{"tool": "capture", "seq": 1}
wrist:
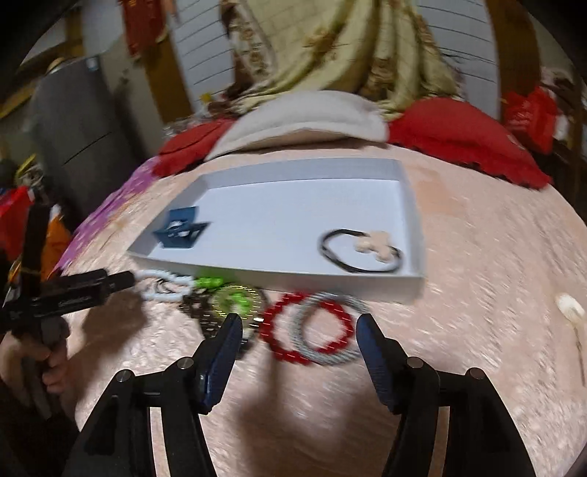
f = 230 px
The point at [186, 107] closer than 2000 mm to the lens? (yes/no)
yes

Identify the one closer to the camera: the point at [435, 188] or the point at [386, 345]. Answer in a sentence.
The point at [386, 345] is nearer the lens.

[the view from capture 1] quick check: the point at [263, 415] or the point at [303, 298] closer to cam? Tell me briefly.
The point at [263, 415].

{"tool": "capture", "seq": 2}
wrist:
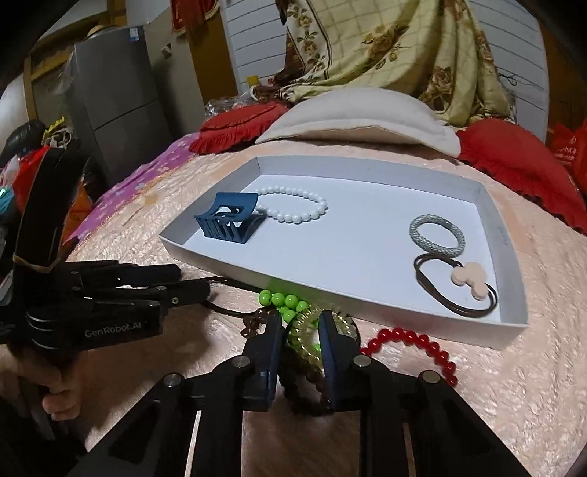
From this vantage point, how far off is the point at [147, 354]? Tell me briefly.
Looks like 148 mm.

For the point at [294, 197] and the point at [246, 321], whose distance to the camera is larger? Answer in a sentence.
That's the point at [294, 197].

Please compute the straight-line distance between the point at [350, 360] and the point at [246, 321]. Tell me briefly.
Around 95 mm.

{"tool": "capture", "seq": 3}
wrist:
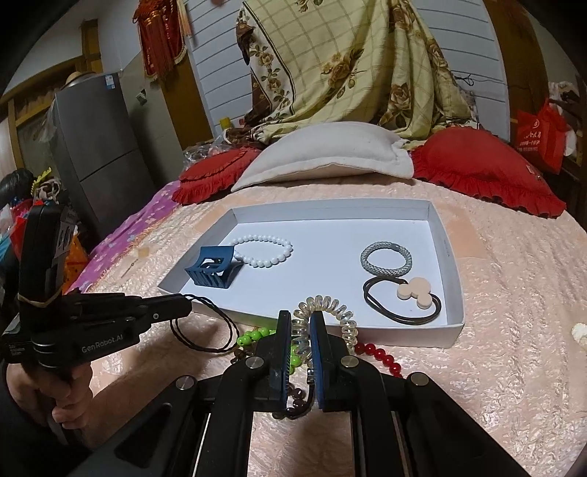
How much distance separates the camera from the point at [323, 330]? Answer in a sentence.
I'd estimate 102 mm.

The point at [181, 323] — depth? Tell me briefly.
Approximately 243 mm.

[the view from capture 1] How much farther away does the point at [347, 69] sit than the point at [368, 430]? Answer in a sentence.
That's about 513 mm.

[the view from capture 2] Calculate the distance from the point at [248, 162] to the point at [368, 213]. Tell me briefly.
Just about 205 mm.

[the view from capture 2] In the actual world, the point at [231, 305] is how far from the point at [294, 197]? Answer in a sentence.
My estimate is 163 mm.

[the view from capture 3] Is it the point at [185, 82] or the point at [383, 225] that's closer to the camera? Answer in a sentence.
The point at [383, 225] is nearer the lens.

